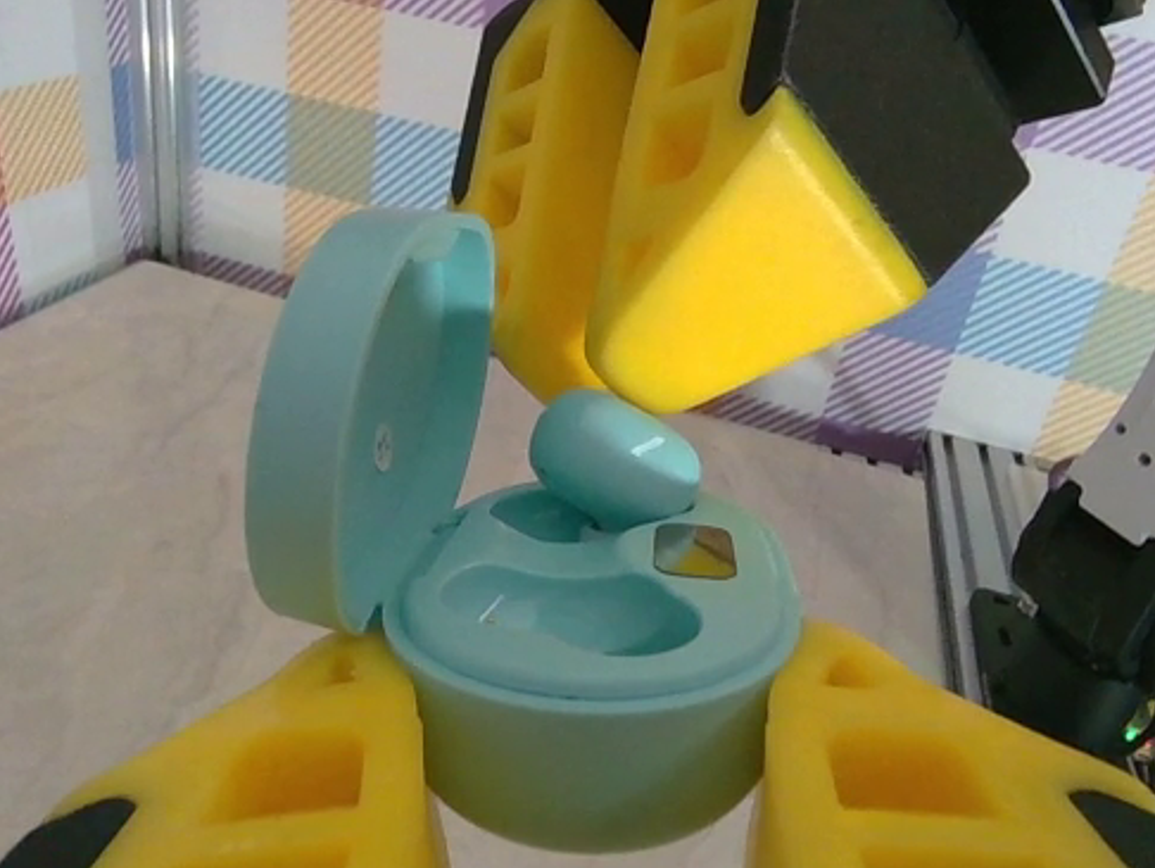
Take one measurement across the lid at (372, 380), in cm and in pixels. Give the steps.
Physical size ≈ 3.5 cm
Endpoints: (324, 624), (406, 213)
Size in pixels = √((406 − 324)² + (624 − 213)²) = 419 px
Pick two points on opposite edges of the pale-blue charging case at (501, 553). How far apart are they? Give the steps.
Physical size ≈ 5.4 cm
Endpoints: (280, 316), (735, 802)
Size in pixels = √((735 − 280)² + (802 − 316)²) = 666 px
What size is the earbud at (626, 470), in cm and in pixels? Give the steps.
Physical size ≈ 1.9 cm
Endpoints: (542, 414), (684, 509)
Size in pixels = √((684 − 542)² + (509 − 414)²) = 171 px
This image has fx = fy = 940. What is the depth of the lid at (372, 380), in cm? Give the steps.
Distance = focal length × physical size / size in pixels = 940 × 3.5 / 419 = 7.9 cm
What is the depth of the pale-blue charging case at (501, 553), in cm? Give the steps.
Distance = focal length × physical size / size in pixels = 940 × 5.4 / 666 = 7.6 cm
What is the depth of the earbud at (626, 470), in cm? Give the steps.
Distance = focal length × physical size / size in pixels = 940 × 1.9 / 171 = 10.4 cm
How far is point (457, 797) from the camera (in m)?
0.08
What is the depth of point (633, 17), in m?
0.15
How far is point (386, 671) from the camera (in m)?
0.08
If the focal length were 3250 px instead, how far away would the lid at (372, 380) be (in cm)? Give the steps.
Distance = focal length × physical size / size in pixels = 3250 × 3.5 / 419 = 27.1 cm
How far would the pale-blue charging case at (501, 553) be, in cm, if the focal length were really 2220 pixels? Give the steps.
Distance = focal length × physical size / size in pixels = 2220 × 5.4 / 666 = 18.0 cm
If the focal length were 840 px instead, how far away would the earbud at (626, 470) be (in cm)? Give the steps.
Distance = focal length × physical size / size in pixels = 840 × 1.9 / 171 = 9.3 cm
